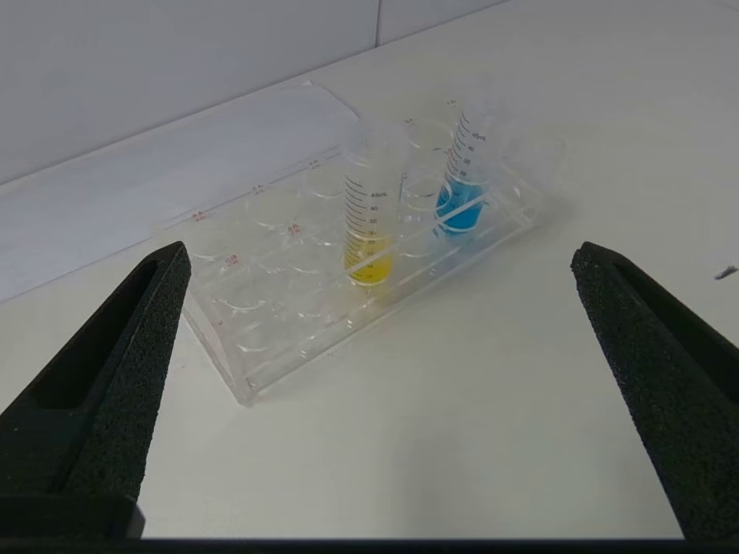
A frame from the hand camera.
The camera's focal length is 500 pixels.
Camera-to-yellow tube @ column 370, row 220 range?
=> Around 246 millimeters
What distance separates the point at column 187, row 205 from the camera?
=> Around 356 millimeters
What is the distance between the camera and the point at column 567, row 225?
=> Around 380 millimeters
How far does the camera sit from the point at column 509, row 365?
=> Around 305 millimeters
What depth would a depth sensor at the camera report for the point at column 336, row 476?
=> Around 257 millimeters
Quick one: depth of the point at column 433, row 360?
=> Around 303 millimeters
